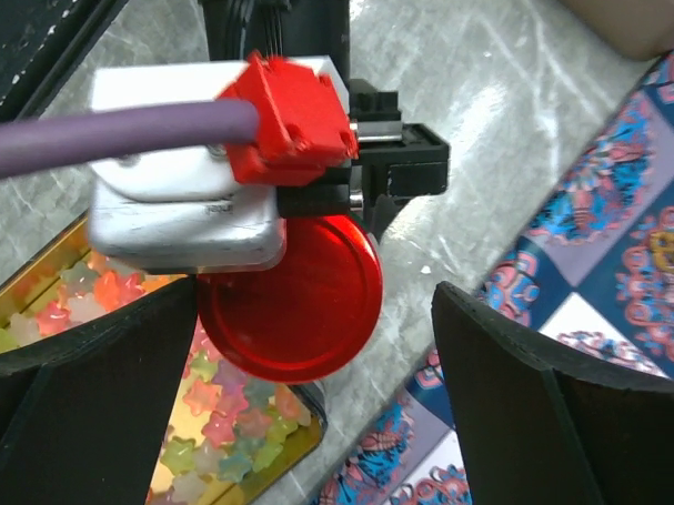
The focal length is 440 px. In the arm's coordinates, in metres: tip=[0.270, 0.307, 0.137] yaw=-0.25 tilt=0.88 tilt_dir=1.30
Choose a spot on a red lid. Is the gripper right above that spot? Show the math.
Red lid: pixel (290, 322)
Spot straight below the gripper: (311, 291)
Offset right in the picture ≈ -0.007 m
Offset up in the picture ≈ -0.009 m
Picture right, in the arm's axes = (cos(yaw), sin(yaw)) = (cos(-0.25), sin(-0.25)) = (0.969, -0.247)
Picture up, in the arm's axes = (-sin(yaw), cos(yaw)) = (0.247, 0.969)
Move = offset right * picture right + offset up * picture up = -0.007 * (0.969, -0.247) + (-0.009) * (0.247, 0.969) = (-0.009, -0.007) m
New position = tip + move = (0.270, 0.307) + (-0.009, -0.007) = (0.261, 0.300) m
Length of the move = sqrt((-0.009)^2 + (-0.007)^2) = 0.011 m
Lined up (within 0.02 m)? 0.011 < 0.02, so yes
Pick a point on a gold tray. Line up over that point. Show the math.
Gold tray: pixel (28, 291)
Spot straight below the gripper: (311, 291)
Offset right in the picture ≈ -0.169 m
Offset up in the picture ≈ -0.013 m
Picture right, in the arm's axes = (cos(yaw), sin(yaw)) = (cos(-0.25), sin(-0.25)) = (0.969, -0.247)
Picture up, in the arm's axes = (-sin(yaw), cos(yaw)) = (0.247, 0.969)
Move = offset right * picture right + offset up * picture up = -0.169 * (0.969, -0.247) + (-0.013) * (0.247, 0.969) = (-0.167, 0.029) m
New position = tip + move = (0.270, 0.307) + (-0.167, 0.029) = (0.103, 0.336) m
Length of the move = sqrt((-0.167)^2 + 0.029^2) = 0.169 m
Lined up already (within 0.02 m)? 0.169 >= 0.02, so no
